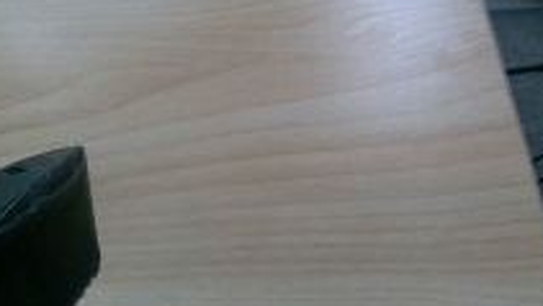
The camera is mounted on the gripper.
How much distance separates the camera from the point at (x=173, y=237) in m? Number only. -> 0.152
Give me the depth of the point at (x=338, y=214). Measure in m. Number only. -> 0.149
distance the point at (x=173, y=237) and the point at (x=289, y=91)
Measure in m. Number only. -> 0.063
